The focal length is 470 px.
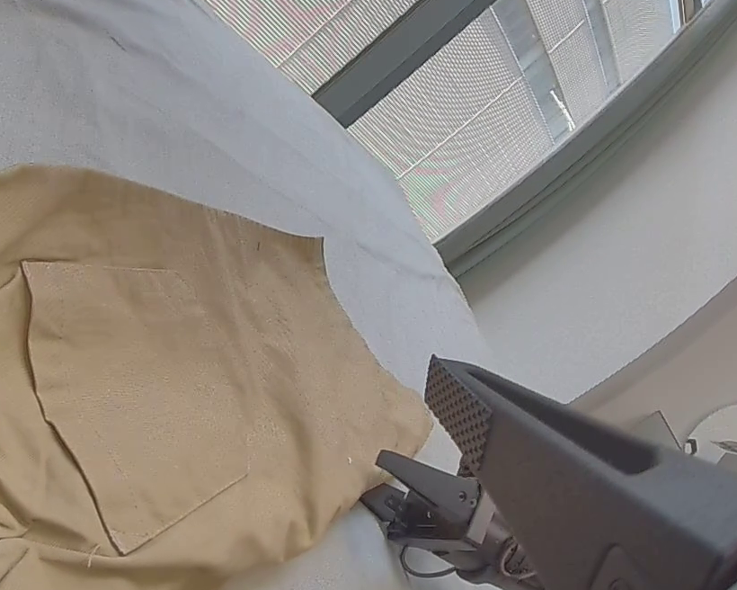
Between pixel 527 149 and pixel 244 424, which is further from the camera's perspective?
pixel 527 149

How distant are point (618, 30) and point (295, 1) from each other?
1496mm

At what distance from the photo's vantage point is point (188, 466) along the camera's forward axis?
205mm

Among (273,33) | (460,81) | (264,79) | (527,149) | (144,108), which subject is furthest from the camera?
(527,149)

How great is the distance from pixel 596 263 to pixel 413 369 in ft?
5.535

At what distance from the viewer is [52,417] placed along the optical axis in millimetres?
151

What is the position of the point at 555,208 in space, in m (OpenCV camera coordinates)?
(0.861, -0.347, 2.162)

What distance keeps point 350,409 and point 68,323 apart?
0.245 meters

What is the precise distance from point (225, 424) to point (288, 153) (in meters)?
0.571

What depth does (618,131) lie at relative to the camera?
6.442ft

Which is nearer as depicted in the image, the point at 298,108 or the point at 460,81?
the point at 298,108

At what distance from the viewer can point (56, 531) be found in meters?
0.123

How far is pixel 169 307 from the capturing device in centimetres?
24.8

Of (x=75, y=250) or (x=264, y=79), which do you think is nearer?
(x=75, y=250)

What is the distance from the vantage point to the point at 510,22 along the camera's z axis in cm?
150.5

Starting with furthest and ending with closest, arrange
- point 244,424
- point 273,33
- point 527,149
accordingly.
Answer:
point 527,149
point 273,33
point 244,424

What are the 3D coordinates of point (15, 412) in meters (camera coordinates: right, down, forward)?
(-0.117, 0.050, 0.137)

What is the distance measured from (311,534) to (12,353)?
19.9 centimetres

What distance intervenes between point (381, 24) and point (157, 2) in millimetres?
966

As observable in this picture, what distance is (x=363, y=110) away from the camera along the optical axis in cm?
147.4

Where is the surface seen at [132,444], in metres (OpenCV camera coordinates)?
(-0.090, 0.066, 0.179)

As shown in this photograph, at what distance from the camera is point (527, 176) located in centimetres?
205.7

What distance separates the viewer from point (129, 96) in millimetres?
368
